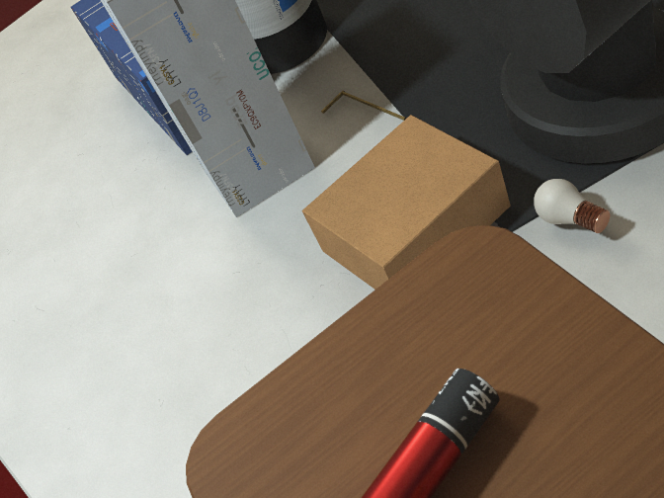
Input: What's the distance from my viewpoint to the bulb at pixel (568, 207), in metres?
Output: around 0.608 m
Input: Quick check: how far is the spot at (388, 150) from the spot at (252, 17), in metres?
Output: around 0.211 m
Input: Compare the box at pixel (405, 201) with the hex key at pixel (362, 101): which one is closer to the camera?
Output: the box
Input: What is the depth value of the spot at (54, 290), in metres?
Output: around 0.754 m
